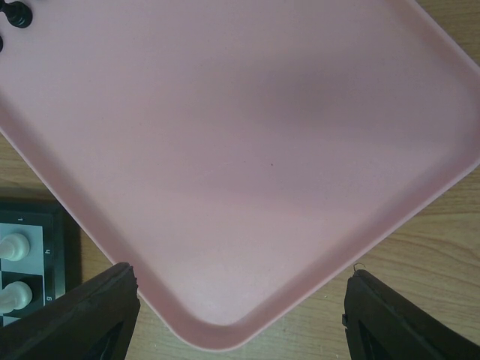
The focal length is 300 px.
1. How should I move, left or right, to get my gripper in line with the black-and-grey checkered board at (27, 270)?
left
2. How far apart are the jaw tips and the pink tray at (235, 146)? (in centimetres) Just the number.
9.7
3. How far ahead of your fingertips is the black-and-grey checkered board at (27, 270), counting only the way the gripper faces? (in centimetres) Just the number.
7.3
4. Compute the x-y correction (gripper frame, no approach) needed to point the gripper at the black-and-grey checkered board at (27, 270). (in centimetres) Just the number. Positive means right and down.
(-14.3, 6.5)
